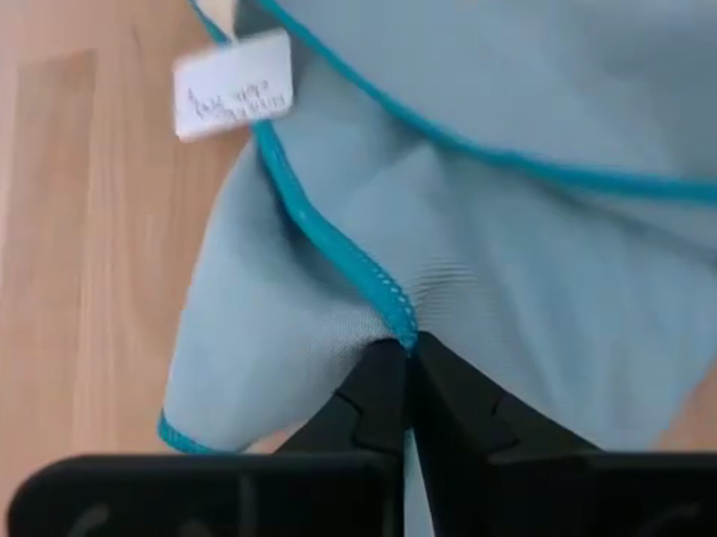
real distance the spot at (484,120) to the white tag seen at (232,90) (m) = 0.089
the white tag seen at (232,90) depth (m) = 0.173
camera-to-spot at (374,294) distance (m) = 0.108
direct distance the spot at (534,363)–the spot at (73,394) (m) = 0.190
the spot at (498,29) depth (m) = 0.153
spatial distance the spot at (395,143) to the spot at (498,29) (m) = 0.048
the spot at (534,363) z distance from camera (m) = 0.142
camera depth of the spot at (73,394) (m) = 0.209
